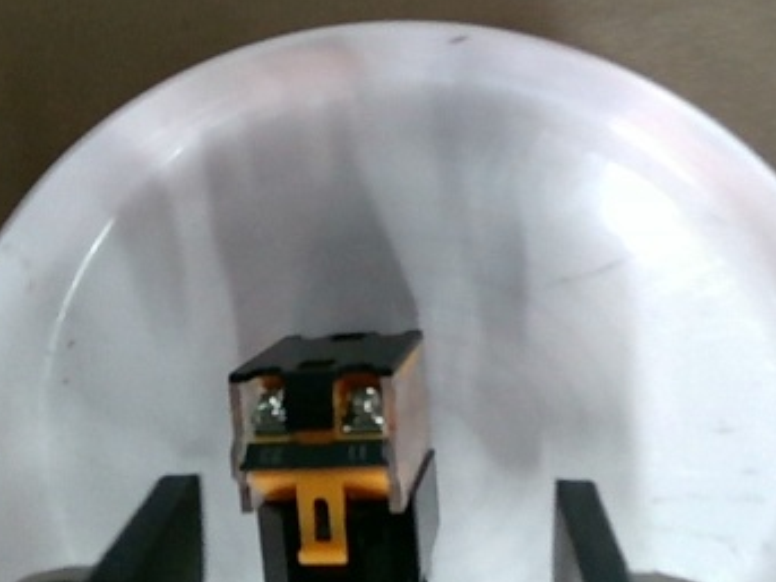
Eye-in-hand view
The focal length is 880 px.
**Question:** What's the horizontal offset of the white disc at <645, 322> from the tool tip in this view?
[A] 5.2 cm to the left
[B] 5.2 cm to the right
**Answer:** [B]

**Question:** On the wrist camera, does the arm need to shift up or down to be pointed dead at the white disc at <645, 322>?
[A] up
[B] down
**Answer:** [A]

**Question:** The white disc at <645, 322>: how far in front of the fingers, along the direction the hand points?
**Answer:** 1.6 cm

